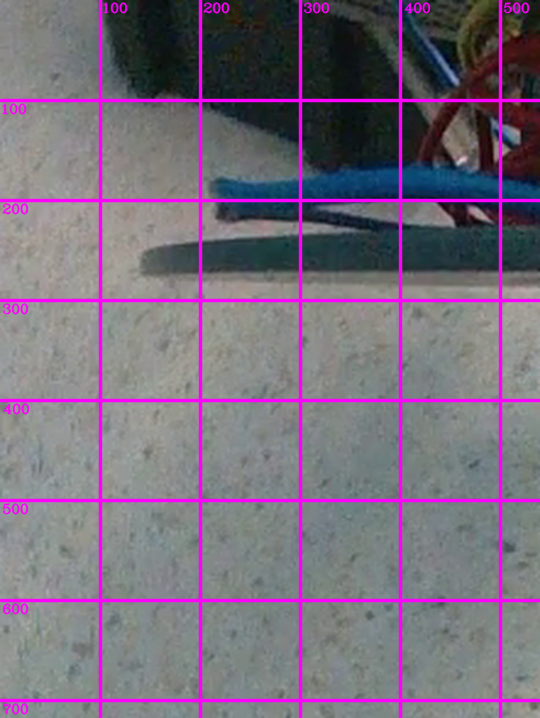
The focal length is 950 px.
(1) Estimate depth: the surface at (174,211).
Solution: 35.1 centimetres
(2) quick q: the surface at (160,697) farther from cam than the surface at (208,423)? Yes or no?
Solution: no
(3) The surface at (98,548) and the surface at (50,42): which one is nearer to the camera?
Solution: the surface at (98,548)
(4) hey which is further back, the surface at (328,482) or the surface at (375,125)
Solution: the surface at (375,125)
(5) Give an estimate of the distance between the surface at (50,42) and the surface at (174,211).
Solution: 13.3 centimetres
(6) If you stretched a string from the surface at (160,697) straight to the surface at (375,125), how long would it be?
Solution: 19.9 centimetres
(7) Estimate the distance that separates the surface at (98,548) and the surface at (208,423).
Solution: 4.8 centimetres
